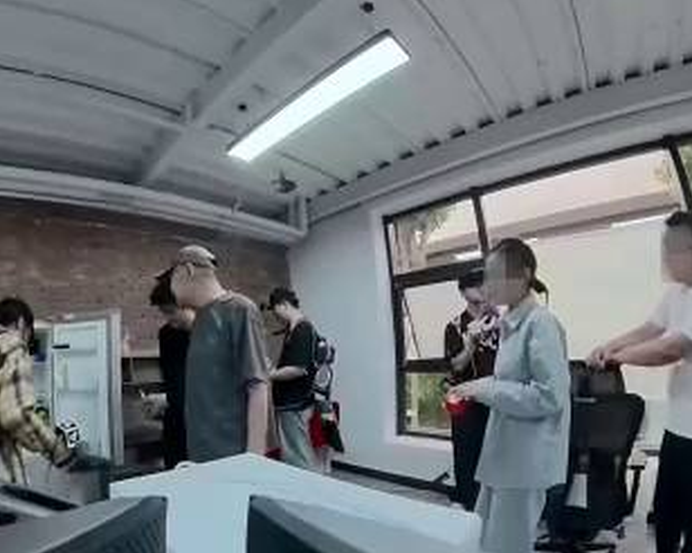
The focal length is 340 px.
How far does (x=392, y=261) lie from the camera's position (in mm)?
3803

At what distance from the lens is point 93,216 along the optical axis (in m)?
2.382

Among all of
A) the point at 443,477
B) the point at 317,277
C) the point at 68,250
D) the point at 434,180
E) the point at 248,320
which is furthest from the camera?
the point at 317,277

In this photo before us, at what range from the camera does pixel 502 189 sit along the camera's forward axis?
128.01 inches

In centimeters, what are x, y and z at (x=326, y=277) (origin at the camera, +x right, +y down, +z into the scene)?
(-21.2, 1.0, 399.5)

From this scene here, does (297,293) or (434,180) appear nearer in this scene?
(434,180)

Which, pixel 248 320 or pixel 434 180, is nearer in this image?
pixel 248 320

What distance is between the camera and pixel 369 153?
324.9 cm

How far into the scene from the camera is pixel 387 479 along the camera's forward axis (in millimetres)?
3177

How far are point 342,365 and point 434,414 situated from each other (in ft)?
3.552

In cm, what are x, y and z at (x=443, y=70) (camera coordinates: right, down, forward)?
(71.9, -136.1, 228.0)

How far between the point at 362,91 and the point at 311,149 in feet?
2.600

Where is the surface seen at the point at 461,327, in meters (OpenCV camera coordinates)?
(0.886, 0.362, 2.685)

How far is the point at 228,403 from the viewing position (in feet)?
3.703

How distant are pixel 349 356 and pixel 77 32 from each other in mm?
3573

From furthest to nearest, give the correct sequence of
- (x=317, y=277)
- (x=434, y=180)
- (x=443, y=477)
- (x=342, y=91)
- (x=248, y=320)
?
1. (x=317, y=277)
2. (x=434, y=180)
3. (x=443, y=477)
4. (x=342, y=91)
5. (x=248, y=320)

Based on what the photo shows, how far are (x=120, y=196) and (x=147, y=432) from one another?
76.22 inches

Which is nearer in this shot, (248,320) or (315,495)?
(315,495)

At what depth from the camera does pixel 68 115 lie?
178.6cm

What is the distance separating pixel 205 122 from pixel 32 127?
4.363 ft

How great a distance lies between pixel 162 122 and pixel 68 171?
134.5cm

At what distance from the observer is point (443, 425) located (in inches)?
129.19

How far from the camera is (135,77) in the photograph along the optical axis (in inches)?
68.17
